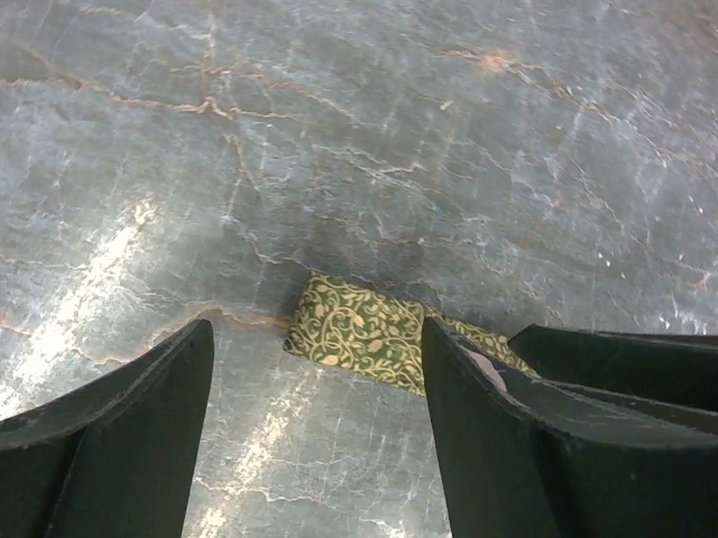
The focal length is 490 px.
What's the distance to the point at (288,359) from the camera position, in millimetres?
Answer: Looks like 236 millimetres.
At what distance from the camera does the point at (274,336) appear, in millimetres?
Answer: It's roughly 233 millimetres from the lens.
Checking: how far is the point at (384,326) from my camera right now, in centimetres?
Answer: Approximately 21.3 centimetres.
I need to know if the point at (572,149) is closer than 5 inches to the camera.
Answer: no
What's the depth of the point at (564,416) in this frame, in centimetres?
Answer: Roughly 8.1 centimetres.
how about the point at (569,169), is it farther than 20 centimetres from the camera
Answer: yes
